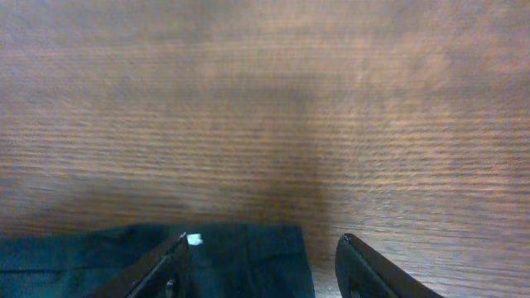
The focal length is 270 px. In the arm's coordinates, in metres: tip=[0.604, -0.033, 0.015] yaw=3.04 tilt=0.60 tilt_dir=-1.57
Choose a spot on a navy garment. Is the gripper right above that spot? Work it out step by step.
Navy garment: at (249, 260)
Going straight down, the gripper lands at: (265, 237)
Gap right in the image ≈ -0.007 m
Gap up in the image ≈ -0.010 m
Image right, in the arm's axes = (cos(yaw), sin(yaw)) = (cos(3.04), sin(3.04)) = (-0.995, 0.101)
Image up, in the arm's axes = (-sin(yaw), cos(yaw)) = (-0.101, -0.995)
Move = gap right × image right + gap up × image up = -0.007 × (-0.995, 0.101) + (-0.010) × (-0.101, -0.995) = (0.008, 0.009) m
New position = tip + move = (0.604, -0.033) + (0.008, 0.009) = (0.612, -0.024) m
Length of the move = √(0.008² + 0.009²) = 0.012 m
Lined up (within 0.02 m)? 0.012 < 0.02, so yes
